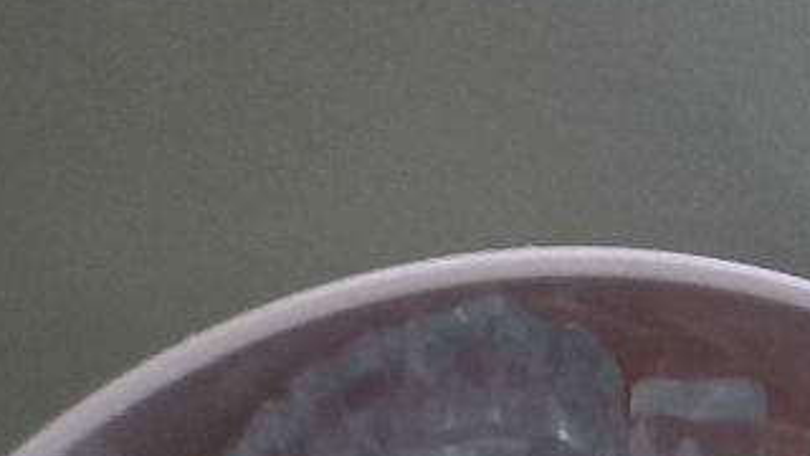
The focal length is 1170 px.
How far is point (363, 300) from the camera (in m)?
0.137
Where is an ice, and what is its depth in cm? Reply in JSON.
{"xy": [697, 434], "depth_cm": 18.9}
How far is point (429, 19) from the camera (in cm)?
23.8
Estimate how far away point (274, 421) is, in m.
0.188
